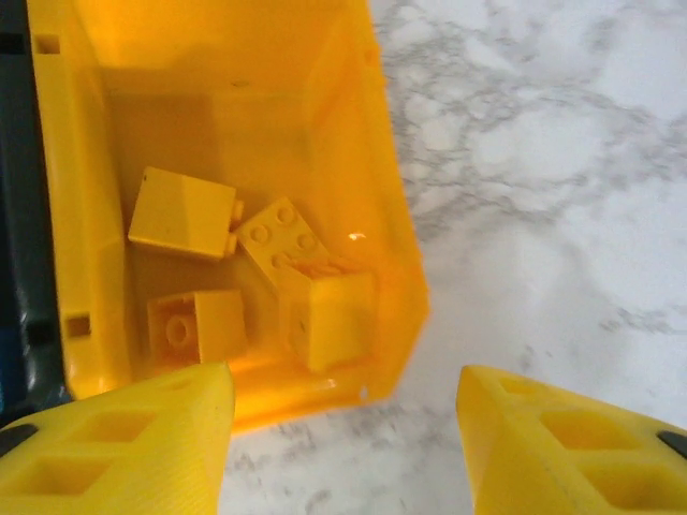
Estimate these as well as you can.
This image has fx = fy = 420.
(1) What's the z-distance of the spot at (579, 303) from the camera? Round it.
Solution: 29cm
(2) From the camera's point of view, is the yellow bin near (396, 205) or the spot at (276, 158) farther away?
Solution: the spot at (276, 158)
(3) the spot at (484, 397) further than 20cm from cam
Solution: no
(4) Calculate the distance from the yellow bin near (396, 205) to the spot at (484, 397). Round it.
Solution: 10cm
(5) Compute the depth difference, the spot at (512, 204) minus the spot at (167, 475). Round it.
Solution: 22cm
(6) what is distance of the spot at (479, 402) to the camera
Round it.
Solution: 8cm
